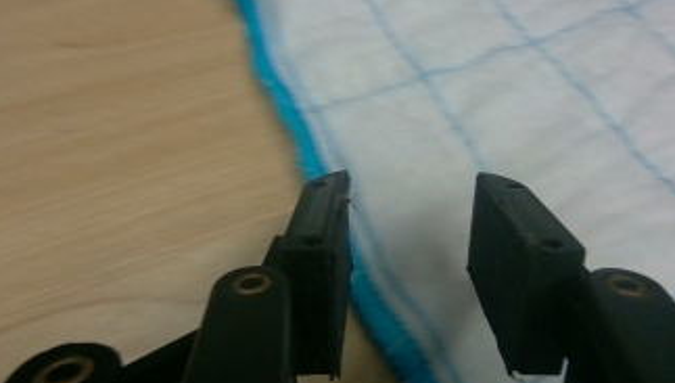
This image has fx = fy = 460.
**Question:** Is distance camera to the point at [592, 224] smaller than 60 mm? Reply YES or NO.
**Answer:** NO.

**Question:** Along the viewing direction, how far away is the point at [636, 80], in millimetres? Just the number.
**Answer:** 149

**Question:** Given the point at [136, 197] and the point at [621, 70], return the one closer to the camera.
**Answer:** point at [136, 197]

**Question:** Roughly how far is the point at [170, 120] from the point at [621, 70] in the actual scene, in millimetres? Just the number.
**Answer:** 153

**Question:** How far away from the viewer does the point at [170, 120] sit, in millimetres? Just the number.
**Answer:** 146

